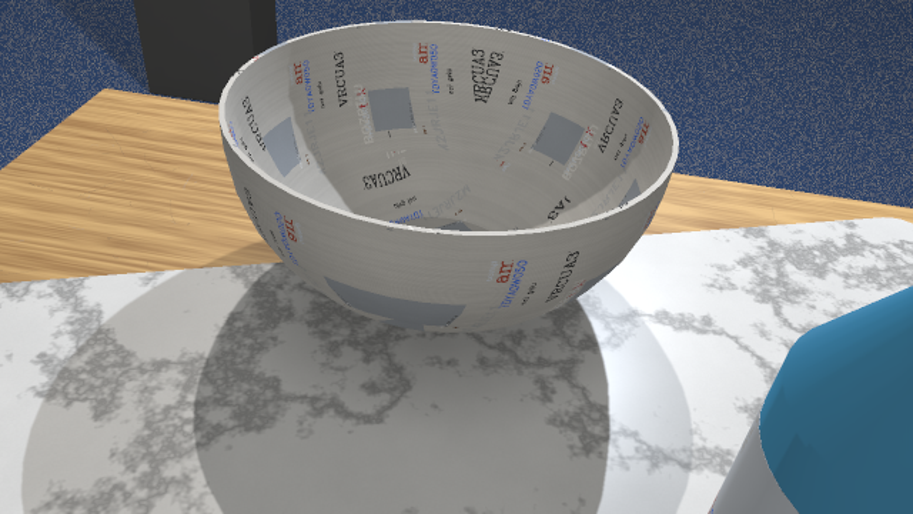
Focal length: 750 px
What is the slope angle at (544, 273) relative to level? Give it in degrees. roughly 82°
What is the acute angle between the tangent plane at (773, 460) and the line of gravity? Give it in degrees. roughly 1°
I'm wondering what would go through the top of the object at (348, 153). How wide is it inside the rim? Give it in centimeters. roughly 17.5 cm
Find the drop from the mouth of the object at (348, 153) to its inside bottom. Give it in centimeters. roughly 8.3 cm
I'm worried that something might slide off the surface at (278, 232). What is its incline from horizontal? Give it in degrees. roughly 80°
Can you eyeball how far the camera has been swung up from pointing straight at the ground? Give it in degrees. roughly 53°
